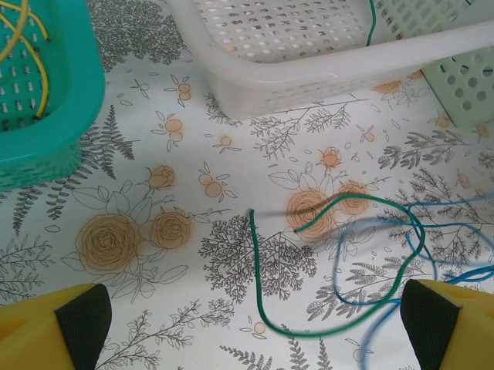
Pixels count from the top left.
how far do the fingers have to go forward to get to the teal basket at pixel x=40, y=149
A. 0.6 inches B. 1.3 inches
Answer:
B
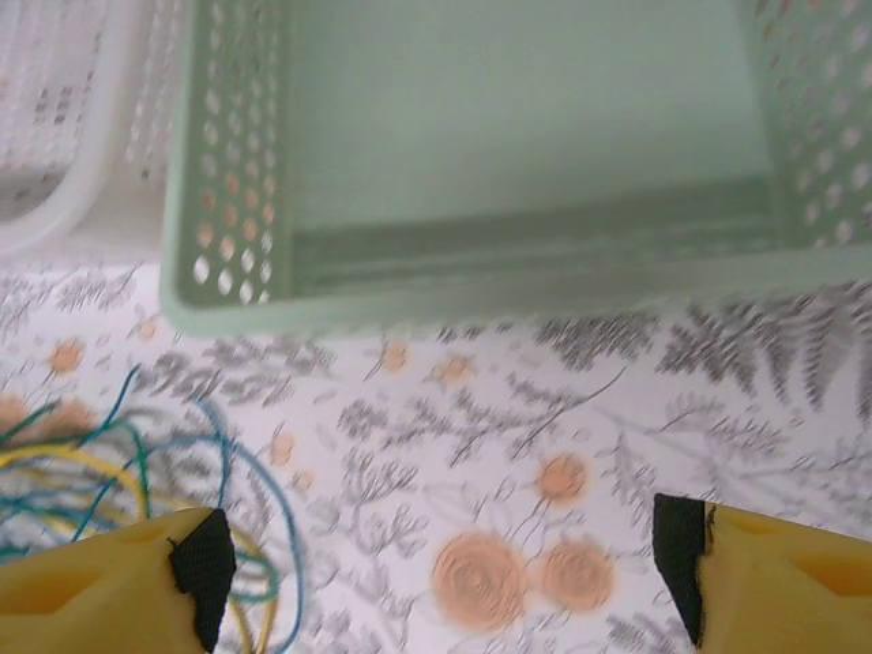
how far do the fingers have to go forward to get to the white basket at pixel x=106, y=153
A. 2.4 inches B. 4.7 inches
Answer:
B
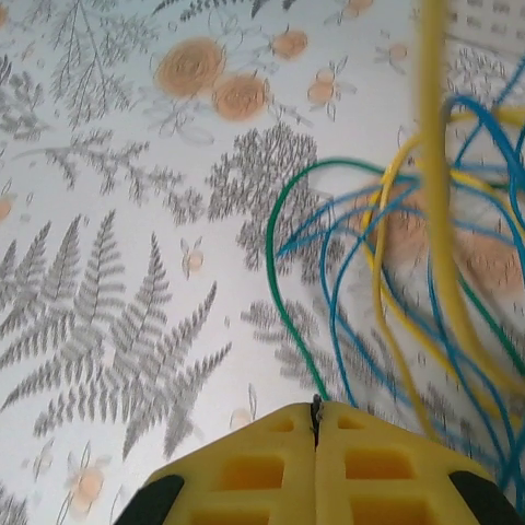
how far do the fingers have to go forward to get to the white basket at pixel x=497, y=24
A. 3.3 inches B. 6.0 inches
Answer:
B
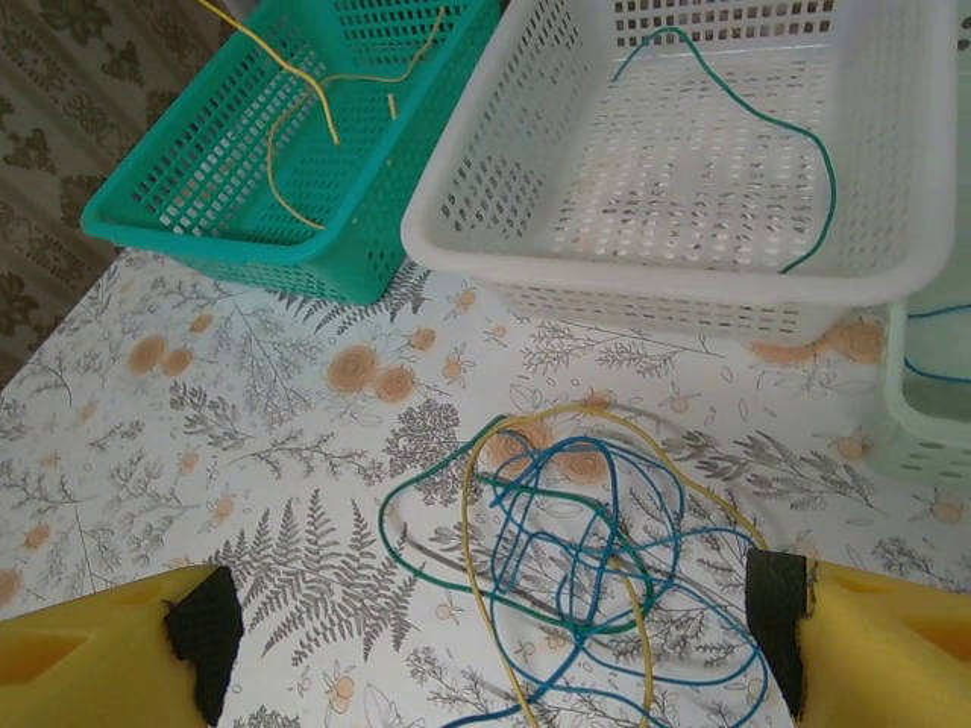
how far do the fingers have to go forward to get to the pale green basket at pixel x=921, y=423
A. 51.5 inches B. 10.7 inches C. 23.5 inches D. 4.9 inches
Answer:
D
